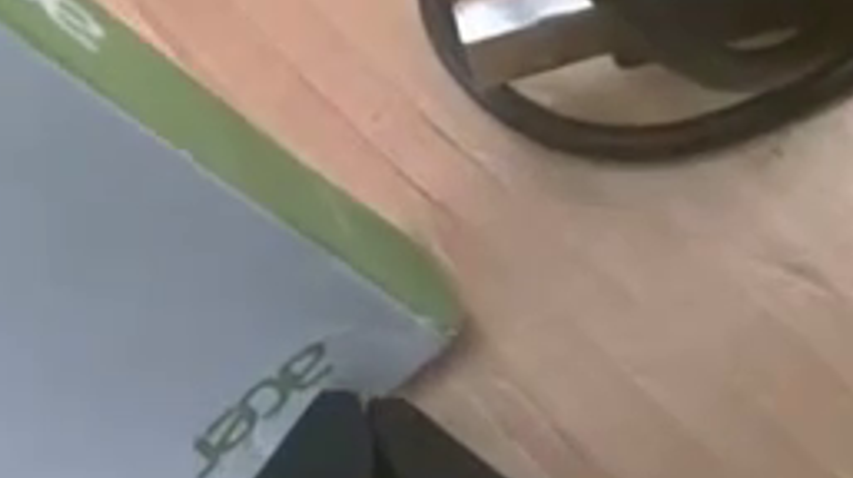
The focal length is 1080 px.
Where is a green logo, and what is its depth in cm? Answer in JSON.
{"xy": [303, 370], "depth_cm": 10.6}
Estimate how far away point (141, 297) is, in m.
0.096
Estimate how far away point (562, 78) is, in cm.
11.2
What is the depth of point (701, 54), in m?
0.093
